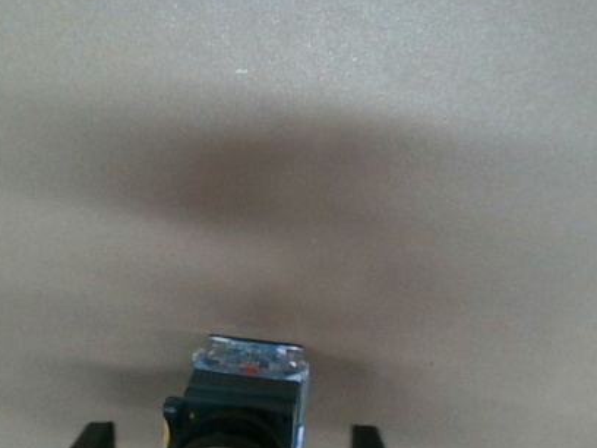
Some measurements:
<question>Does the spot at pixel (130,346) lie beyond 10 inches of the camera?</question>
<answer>no</answer>
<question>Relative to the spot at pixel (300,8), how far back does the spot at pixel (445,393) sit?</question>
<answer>around 1.1 inches</answer>
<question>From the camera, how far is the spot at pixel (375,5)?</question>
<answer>around 6.5 inches</answer>
